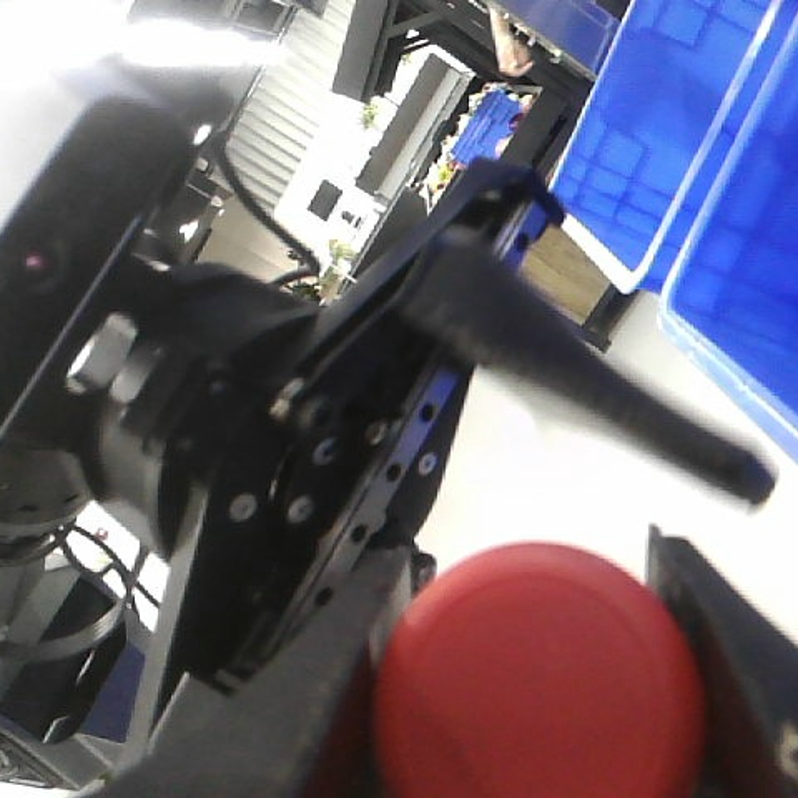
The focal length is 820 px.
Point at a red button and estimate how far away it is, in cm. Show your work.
Pixel: (539, 677)
Edges: (381, 670), (697, 670)
Size in pixels = 697 - 381 = 316 px
Real size ~ 3.4 cm
Depth = focal length * real size / size in pixels = 820 * 3.4 / 316 = 8.8 cm
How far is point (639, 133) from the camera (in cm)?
90.7
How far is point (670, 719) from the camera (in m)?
0.086
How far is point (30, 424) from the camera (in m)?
0.179
